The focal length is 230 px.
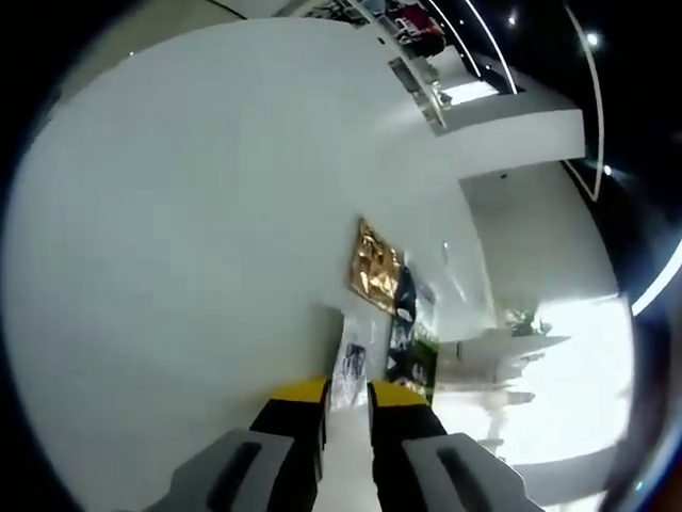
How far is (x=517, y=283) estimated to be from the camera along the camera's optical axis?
205.5 cm

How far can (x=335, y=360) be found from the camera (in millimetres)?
138

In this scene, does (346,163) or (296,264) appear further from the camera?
(346,163)

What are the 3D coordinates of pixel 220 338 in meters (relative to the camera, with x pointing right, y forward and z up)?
(-0.058, 0.085, -0.026)

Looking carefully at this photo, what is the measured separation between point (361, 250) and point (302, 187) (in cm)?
6.6

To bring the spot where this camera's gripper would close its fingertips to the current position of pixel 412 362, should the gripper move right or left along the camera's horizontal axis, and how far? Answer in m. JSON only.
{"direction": "right", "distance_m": 0.065}

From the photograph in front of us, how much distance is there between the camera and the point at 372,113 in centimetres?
25.0

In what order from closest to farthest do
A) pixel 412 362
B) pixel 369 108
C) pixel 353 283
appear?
pixel 353 283 < pixel 412 362 < pixel 369 108

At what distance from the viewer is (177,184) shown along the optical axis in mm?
73

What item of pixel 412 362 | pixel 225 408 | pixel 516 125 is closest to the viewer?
pixel 225 408

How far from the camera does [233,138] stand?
9.7cm

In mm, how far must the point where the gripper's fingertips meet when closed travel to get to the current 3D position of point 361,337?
39

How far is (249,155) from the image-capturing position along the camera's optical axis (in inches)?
4.14

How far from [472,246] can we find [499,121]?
75.70 inches

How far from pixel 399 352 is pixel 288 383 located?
0.382 ft

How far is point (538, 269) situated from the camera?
6.305ft

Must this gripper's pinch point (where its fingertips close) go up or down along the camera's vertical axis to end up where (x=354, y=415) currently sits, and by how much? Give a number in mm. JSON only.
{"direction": "down", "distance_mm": 48}

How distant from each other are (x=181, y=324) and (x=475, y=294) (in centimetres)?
78.9

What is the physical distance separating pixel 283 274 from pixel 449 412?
1.273 feet

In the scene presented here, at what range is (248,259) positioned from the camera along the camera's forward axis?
0.10m

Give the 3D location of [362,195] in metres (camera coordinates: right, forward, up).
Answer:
(0.010, 0.191, 0.074)

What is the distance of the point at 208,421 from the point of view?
7.0 cm

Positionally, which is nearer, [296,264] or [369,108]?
[296,264]

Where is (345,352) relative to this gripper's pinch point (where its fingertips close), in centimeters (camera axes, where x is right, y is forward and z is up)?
(-0.1, 1.4, 0.4)

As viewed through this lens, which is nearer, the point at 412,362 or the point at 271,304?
the point at 271,304

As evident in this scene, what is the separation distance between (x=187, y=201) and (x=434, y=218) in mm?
376

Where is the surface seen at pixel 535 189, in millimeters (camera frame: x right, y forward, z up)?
(2518, 2123, 1231)
